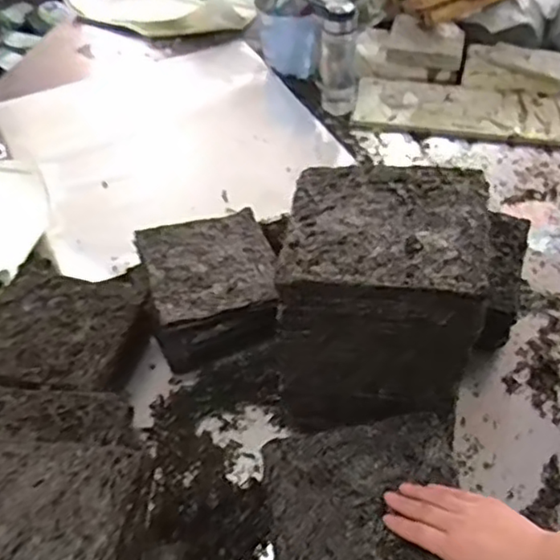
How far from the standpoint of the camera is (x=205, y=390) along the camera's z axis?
2.805 ft

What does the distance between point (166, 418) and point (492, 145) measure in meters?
0.817

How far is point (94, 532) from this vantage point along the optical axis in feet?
1.919

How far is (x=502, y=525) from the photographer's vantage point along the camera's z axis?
52.3cm

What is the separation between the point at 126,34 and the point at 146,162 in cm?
46.4

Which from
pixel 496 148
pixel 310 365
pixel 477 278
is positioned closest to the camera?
pixel 477 278

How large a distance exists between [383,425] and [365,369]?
0.212ft

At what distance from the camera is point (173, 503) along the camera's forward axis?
0.742 meters

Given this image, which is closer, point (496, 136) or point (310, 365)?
point (310, 365)

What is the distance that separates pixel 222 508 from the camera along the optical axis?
738 millimetres

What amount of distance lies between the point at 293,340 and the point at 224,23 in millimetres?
1046

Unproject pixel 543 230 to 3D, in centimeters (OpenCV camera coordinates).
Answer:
(45.0, -8.3, 105.5)

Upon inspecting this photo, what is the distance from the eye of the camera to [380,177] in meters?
0.687

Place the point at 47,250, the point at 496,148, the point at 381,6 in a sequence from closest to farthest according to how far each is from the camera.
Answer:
the point at 47,250
the point at 496,148
the point at 381,6

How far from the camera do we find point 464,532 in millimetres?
536

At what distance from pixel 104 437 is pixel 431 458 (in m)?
0.372

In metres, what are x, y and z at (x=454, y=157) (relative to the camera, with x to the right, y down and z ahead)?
(0.333, -0.231, 1.202)

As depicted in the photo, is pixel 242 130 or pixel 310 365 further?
pixel 242 130

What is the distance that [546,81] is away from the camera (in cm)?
128.3

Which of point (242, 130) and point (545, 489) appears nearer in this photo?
point (545, 489)

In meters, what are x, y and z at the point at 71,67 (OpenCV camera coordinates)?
(-0.458, -0.467, 1.493)

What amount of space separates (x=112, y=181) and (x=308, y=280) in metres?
0.697

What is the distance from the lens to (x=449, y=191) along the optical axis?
25.85 inches
